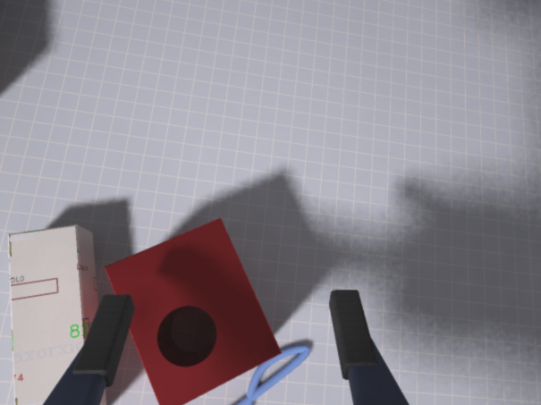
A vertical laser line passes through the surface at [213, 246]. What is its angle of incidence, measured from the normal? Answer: Approx. 0 deg.
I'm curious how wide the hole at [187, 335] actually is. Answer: Approx. 2.3 cm.
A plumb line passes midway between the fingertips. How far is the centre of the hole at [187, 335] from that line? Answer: Approx. 2.2 cm.
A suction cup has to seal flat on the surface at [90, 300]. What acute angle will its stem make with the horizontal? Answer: Approx. 0 deg.
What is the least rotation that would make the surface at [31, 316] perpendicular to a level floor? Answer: Approx. 90 deg.
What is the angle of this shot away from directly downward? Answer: Approx. 16 deg.
